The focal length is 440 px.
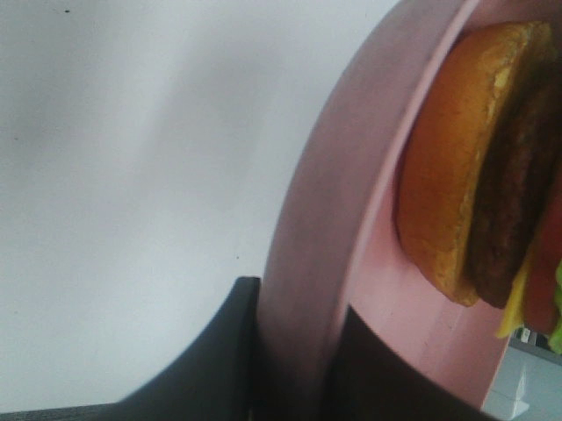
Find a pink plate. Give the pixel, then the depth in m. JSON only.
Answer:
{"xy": [351, 220], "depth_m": 0.072}

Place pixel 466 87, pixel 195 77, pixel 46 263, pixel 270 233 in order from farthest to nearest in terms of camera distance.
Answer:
pixel 270 233
pixel 195 77
pixel 46 263
pixel 466 87

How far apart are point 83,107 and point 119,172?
4.2 centimetres

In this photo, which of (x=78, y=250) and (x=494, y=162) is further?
(x=78, y=250)

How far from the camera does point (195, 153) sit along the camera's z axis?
0.30 metres

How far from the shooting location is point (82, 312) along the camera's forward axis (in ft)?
0.84

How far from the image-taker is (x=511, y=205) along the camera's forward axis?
0.12 m

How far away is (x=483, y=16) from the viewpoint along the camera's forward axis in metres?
0.13

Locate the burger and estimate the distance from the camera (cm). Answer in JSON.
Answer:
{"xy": [483, 175], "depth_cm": 12.4}

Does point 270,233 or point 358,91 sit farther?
point 270,233

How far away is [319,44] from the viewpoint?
38.1 centimetres

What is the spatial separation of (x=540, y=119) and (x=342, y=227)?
3.06 inches

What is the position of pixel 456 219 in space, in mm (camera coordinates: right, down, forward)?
(50, 8, 124)

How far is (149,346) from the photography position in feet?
0.96

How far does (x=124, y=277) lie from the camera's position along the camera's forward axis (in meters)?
0.27

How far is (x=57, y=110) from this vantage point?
0.23 metres

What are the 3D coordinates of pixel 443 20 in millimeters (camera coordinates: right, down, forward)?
(30, -31, 80)

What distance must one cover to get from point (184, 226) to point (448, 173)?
0.21m

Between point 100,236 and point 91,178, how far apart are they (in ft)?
0.11
